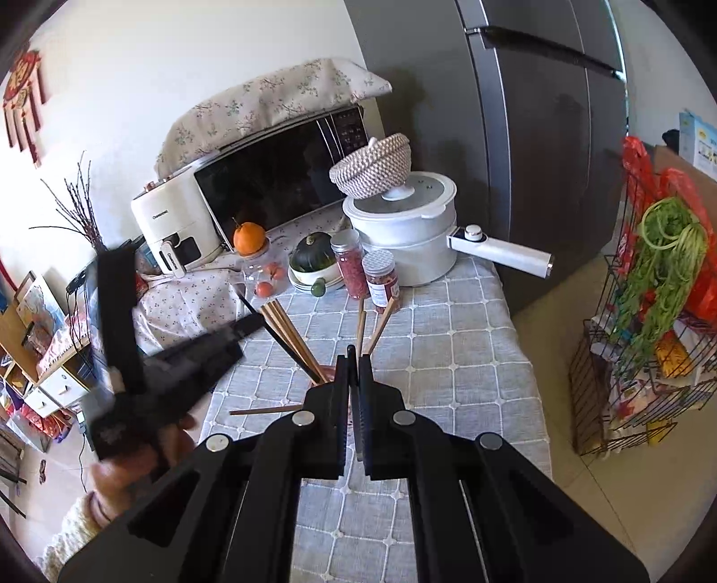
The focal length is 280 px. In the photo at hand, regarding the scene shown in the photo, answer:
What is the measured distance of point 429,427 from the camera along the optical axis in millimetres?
74

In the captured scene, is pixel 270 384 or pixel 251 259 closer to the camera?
pixel 270 384

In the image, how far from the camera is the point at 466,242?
1.605 feet

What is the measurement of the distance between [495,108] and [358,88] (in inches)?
12.79

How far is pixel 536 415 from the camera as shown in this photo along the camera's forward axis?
1.043ft

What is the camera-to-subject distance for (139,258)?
2.409ft

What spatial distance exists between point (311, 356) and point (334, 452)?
1.000 feet

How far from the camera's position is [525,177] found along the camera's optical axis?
0.490 metres

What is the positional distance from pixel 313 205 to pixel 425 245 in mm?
364

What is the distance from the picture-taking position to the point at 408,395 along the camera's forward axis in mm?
419

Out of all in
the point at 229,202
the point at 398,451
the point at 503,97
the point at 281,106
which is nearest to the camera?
the point at 398,451

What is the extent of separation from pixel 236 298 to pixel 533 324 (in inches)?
37.70

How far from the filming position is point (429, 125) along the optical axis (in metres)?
0.648

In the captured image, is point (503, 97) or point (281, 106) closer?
point (503, 97)

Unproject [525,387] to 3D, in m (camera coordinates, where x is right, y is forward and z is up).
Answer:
(0.272, 0.357, -0.143)

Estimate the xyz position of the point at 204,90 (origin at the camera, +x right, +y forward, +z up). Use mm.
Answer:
(-521, 656, 719)

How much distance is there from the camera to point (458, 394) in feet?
1.290
